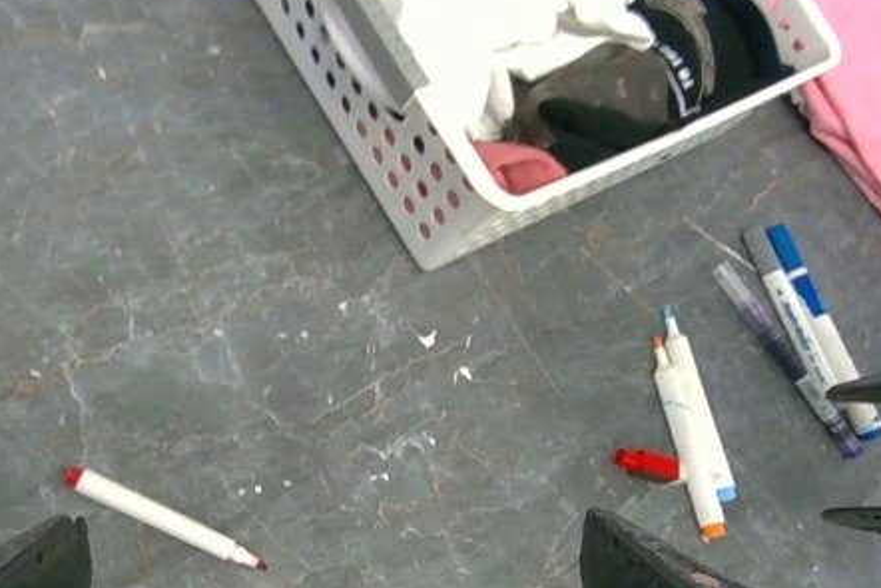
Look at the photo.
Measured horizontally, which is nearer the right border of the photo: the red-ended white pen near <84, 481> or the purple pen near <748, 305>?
the purple pen
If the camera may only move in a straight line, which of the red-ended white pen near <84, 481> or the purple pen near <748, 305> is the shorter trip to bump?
the red-ended white pen
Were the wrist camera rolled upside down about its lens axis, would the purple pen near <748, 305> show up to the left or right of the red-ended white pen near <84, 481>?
left
